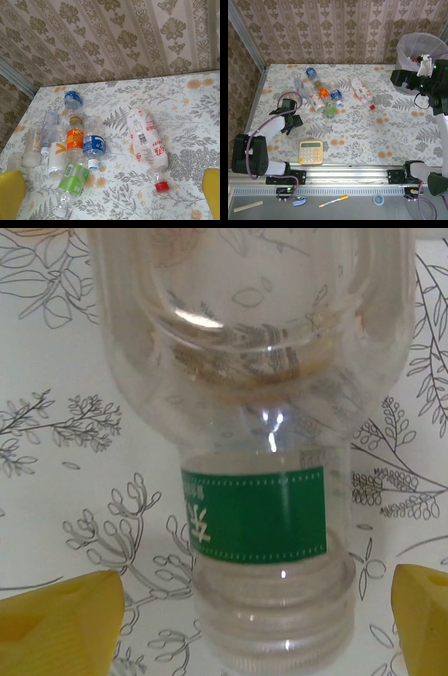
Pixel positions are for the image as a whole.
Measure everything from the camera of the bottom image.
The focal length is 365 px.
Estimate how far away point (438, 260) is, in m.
0.11
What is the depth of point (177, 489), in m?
0.12
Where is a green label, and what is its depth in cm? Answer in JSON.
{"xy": [254, 518], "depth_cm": 7.1}
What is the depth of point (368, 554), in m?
0.12
